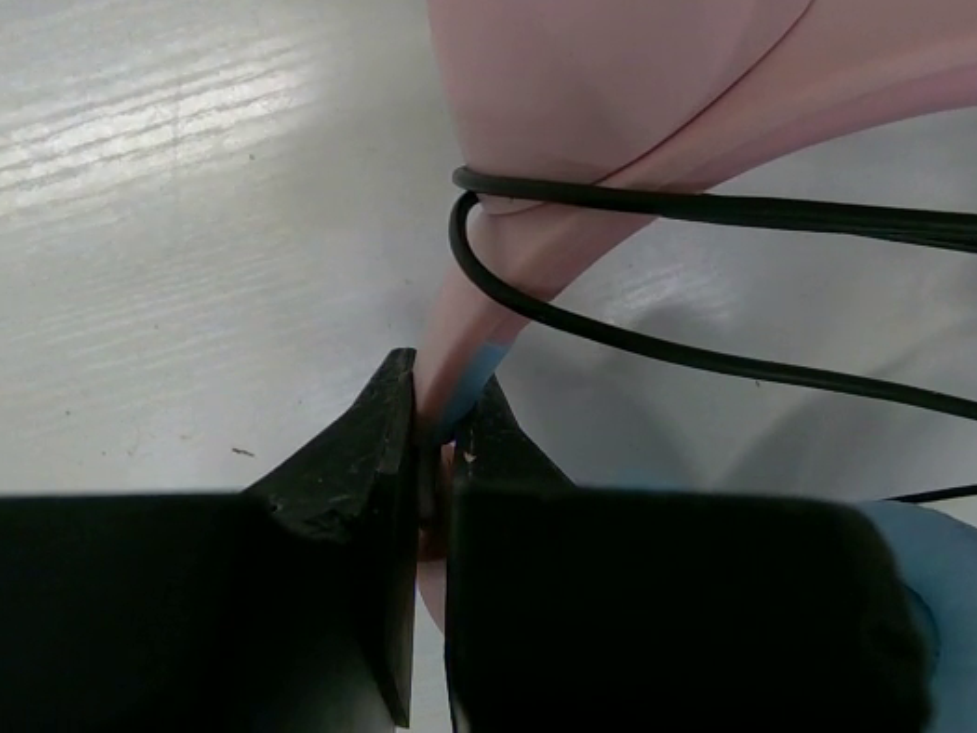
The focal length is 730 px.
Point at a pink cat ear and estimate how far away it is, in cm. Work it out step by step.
Position in the image: (598, 6)
Endpoints: (430, 11), (803, 11)
Span in the image = 803 - 430 = 373 px
Physical span ≈ 4.3 cm
Distance = focal length · physical span / span in the image = 730 · 4.3 / 373 = 8.4 cm
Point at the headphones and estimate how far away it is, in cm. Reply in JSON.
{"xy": [635, 54], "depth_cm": 8.2}
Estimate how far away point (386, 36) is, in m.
0.18
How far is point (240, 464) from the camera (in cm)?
21.6
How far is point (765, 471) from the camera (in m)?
0.25
